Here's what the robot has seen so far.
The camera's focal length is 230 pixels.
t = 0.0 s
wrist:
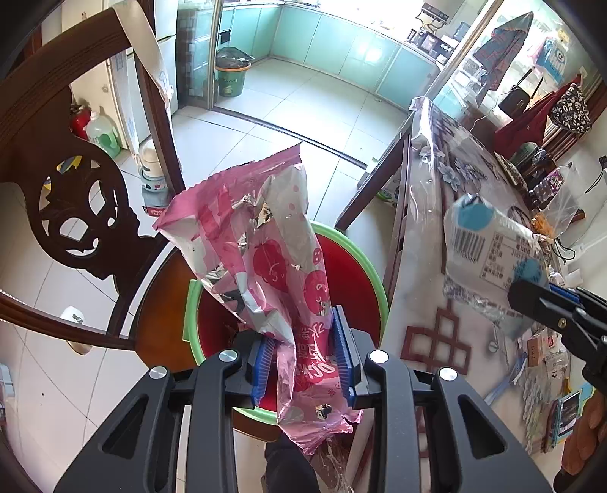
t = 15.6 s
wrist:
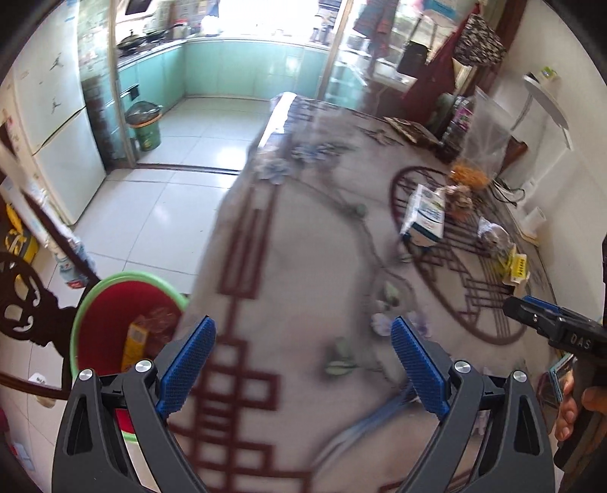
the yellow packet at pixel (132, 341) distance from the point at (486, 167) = 908 millimeters
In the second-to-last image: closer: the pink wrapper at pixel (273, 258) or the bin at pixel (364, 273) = The pink wrapper
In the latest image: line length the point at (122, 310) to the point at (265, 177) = 323 millimeters
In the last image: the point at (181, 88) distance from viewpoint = 1834 millimeters
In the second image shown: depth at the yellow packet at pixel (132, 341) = 307 millimeters
